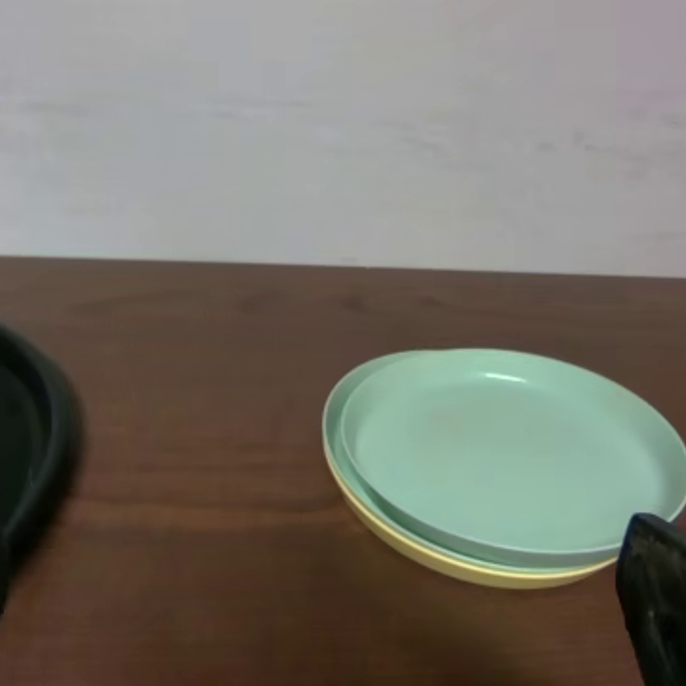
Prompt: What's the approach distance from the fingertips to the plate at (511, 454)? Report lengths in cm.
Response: 24.6cm

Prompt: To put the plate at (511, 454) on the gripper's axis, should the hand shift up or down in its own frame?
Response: Down

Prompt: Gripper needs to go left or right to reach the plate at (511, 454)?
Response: Right

